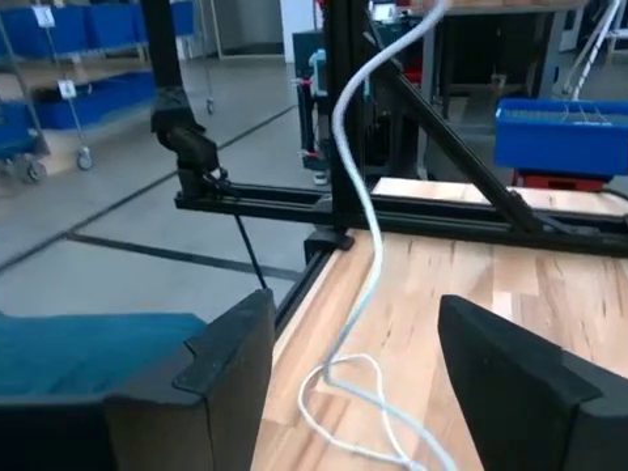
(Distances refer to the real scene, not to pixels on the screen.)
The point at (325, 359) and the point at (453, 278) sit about 18cm from each other.
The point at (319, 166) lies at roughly 256cm from the camera.
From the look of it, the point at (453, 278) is 45cm from the camera.
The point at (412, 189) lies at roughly 67cm from the camera.
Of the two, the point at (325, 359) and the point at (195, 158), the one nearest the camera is the point at (325, 359).
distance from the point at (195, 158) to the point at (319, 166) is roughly 199cm
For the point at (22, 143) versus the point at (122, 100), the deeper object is the point at (122, 100).
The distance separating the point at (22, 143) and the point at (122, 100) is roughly 94cm.
